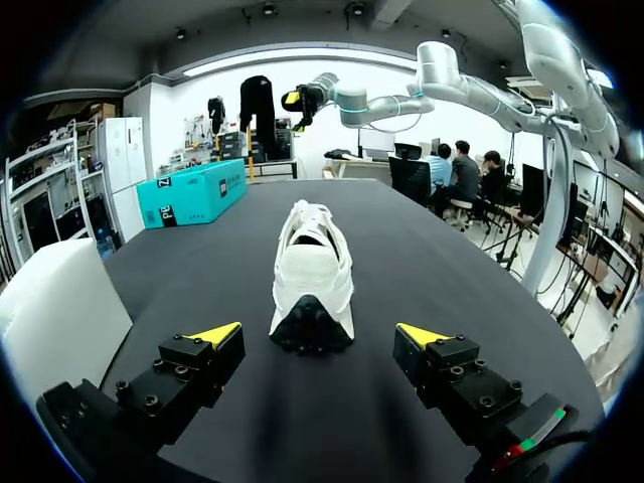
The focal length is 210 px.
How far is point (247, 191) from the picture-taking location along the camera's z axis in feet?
2.949

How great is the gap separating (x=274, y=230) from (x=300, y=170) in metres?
2.939

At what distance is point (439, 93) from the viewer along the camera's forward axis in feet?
1.328

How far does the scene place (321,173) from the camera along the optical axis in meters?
3.242

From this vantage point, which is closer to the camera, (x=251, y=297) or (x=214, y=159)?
(x=251, y=297)

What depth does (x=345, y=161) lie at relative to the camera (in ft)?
8.732

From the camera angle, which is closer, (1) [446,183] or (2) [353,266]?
(2) [353,266]

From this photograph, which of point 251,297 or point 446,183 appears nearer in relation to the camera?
point 251,297

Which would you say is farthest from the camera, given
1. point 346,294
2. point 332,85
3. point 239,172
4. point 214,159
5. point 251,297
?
point 214,159

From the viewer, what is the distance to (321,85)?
539 millimetres

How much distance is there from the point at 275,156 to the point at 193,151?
1.591 metres

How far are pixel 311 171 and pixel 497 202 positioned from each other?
283.9 centimetres

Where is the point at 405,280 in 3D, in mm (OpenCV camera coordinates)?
(135, 53, 318)

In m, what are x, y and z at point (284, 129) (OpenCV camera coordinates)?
(-0.486, -1.586, 2.534)

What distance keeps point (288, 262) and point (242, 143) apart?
297.4 cm

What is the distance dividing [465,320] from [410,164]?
1.973m

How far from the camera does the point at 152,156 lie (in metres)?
2.368

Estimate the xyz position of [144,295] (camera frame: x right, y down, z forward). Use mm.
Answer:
(-302, 83, 265)

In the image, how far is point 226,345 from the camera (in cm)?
8.2

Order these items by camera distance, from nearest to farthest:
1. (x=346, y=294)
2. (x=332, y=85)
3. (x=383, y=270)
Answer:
(x=346, y=294) < (x=383, y=270) < (x=332, y=85)

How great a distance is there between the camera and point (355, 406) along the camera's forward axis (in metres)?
0.148

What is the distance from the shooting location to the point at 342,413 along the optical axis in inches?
5.62

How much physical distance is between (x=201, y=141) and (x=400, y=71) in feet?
11.749
